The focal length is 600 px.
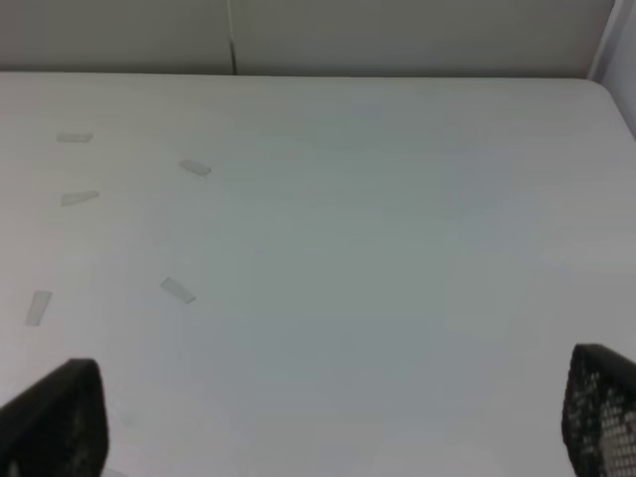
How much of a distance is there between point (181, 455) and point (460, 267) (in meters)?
0.255

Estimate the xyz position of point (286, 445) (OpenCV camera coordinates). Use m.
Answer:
(-0.019, 0.129, 0.384)

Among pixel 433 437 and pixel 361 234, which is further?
pixel 361 234

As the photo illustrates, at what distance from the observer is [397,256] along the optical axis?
49.5cm

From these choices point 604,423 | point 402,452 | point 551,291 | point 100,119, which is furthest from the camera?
point 100,119

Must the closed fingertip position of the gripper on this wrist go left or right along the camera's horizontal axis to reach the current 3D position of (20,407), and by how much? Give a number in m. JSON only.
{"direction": "left", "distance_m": 0.051}

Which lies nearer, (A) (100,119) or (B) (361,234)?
(B) (361,234)

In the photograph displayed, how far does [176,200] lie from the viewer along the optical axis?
54.5 centimetres

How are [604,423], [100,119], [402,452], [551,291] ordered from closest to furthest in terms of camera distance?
1. [604,423]
2. [402,452]
3. [551,291]
4. [100,119]

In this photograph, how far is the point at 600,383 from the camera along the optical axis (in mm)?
105

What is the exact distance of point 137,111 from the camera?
2.111 feet

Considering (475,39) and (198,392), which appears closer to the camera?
(198,392)

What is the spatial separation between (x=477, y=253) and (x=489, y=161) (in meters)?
0.128

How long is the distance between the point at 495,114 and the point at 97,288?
17.09 inches

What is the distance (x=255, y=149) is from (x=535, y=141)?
28.0 centimetres

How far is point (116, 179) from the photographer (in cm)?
56.5

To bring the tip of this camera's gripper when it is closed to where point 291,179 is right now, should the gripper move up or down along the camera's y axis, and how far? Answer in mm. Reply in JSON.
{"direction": "up", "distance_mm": 91}

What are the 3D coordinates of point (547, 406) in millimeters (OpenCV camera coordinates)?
(154, 109, 402)

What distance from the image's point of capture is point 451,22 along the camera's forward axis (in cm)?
70.4

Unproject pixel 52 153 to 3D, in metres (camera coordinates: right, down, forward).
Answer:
(-0.259, -0.088, 0.594)

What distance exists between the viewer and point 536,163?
1.906 ft

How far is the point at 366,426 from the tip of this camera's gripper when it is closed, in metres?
0.288

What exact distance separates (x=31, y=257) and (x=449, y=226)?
35.1cm

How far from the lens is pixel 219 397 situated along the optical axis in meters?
0.408

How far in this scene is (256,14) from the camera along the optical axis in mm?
704

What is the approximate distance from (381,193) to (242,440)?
0.261 metres

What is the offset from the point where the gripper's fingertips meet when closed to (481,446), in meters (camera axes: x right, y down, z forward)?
(0.100, 0.099, 0.264)
